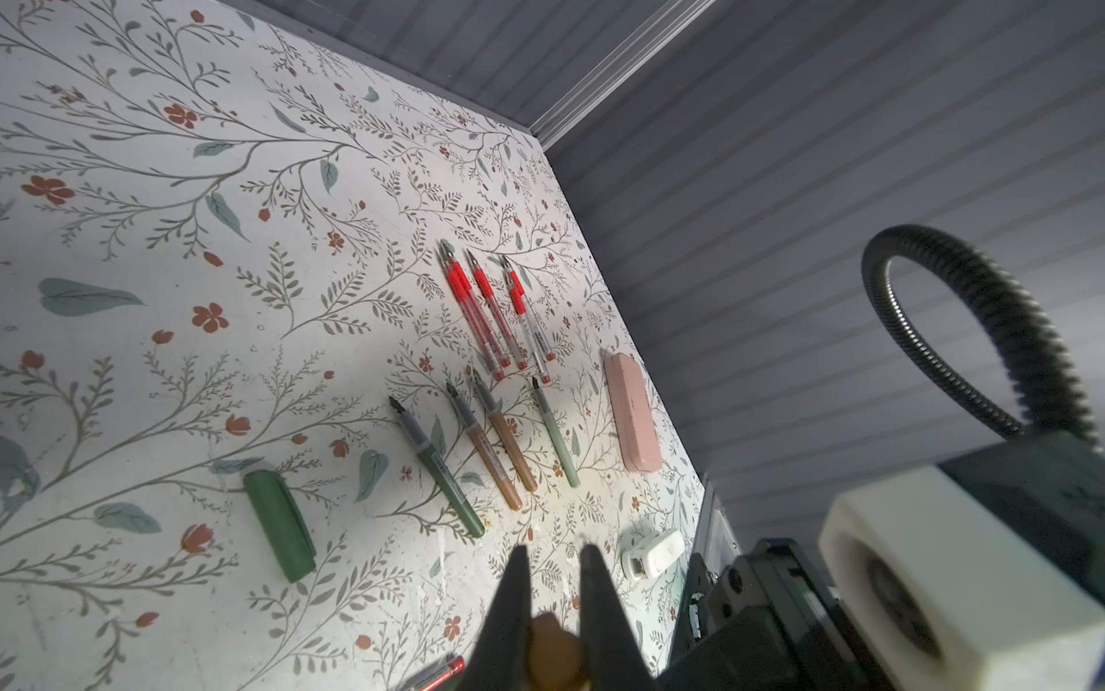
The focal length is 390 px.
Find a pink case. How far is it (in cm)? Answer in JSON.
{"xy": [642, 459], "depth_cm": 52.4}
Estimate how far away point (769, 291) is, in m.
0.67
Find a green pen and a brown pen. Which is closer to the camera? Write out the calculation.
Green pen: at (538, 394), depth ≈ 42.9 cm
Brown pen: at (496, 418), depth ≈ 36.2 cm
Depths: 36.2 < 42.9
Closer: brown pen
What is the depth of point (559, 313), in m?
0.55
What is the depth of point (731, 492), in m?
0.78
